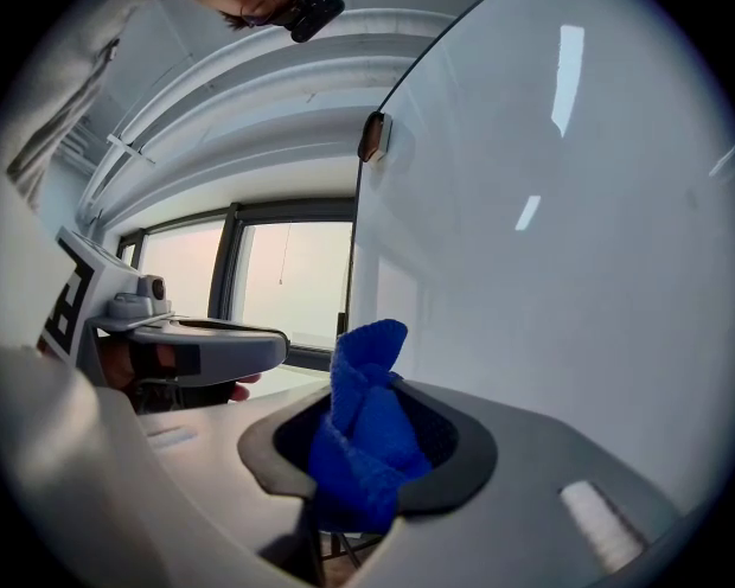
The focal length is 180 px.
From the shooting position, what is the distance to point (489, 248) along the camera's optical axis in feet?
0.423

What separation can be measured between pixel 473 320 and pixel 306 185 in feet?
3.527

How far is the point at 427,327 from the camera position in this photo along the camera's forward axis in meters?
0.183

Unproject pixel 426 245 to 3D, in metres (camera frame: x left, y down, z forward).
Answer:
(-0.068, -0.055, 0.198)

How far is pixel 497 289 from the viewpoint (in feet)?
0.396

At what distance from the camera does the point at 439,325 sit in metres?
0.170

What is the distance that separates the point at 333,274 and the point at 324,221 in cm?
33.0

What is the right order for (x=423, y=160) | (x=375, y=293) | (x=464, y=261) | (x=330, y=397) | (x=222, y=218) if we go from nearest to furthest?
(x=330, y=397) → (x=464, y=261) → (x=423, y=160) → (x=375, y=293) → (x=222, y=218)

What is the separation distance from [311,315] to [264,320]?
317 millimetres

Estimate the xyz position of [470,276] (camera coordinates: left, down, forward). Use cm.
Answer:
(-9.0, -1.5, 14.4)

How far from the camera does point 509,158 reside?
10.5 centimetres

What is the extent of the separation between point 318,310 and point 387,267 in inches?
30.63

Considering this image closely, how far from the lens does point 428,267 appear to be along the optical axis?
19.1 centimetres

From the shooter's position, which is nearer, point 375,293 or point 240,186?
point 375,293

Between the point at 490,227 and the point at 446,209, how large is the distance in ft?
0.196

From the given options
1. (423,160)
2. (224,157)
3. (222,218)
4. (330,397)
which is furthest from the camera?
(222,218)

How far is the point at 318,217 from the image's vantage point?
99.2cm

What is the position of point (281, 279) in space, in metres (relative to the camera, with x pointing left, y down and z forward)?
(0.517, -0.088, 1.017)

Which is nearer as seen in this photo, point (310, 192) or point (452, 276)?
point (452, 276)

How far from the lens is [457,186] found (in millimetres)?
159

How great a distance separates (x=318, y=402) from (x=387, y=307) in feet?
0.627

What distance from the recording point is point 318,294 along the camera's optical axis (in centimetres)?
98.4
